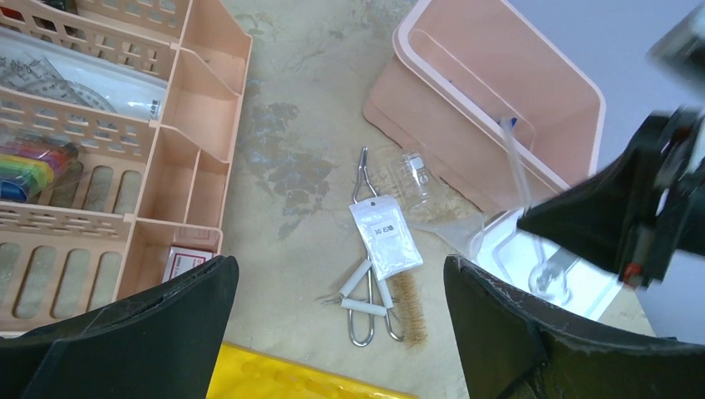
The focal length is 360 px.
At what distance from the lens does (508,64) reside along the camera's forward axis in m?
0.517

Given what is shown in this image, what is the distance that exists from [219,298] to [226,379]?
23.4 centimetres

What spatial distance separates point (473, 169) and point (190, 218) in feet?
1.082

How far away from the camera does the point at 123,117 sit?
277 millimetres

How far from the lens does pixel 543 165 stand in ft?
1.271

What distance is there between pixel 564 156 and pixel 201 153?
1.466 ft

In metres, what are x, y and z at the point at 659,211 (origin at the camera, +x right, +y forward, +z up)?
(0.179, 0.210, -0.005)

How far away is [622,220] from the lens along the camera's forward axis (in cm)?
22.9

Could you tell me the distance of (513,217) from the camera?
53.1cm

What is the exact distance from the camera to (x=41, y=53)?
0.299 metres

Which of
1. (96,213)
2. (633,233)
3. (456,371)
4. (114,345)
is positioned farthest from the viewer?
(456,371)

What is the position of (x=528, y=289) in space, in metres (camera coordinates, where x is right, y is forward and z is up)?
(0.240, 0.499, -0.122)

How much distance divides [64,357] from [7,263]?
1.068ft

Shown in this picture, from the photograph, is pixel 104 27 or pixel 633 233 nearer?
pixel 633 233

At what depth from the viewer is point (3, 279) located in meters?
0.282

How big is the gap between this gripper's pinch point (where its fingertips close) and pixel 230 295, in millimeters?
45

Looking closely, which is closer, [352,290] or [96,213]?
[96,213]

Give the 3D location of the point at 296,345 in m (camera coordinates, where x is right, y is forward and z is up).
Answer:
(-0.063, 0.363, -0.145)

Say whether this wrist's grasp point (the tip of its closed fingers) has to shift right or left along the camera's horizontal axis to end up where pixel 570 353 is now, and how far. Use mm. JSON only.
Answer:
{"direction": "right", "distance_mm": 45}

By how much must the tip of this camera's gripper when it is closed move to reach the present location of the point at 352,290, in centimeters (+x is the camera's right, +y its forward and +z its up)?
(0.1, 24.4, -7.1)

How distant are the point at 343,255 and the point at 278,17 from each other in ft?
1.093

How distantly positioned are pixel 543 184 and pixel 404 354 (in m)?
0.250

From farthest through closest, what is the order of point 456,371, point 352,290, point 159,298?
1. point 456,371
2. point 352,290
3. point 159,298

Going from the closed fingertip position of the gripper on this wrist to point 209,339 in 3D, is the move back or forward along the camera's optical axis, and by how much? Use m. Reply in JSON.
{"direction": "back", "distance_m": 0.029}

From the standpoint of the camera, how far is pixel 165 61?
0.328 m

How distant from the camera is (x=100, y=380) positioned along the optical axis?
6.9cm

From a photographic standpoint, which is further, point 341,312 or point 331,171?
point 331,171
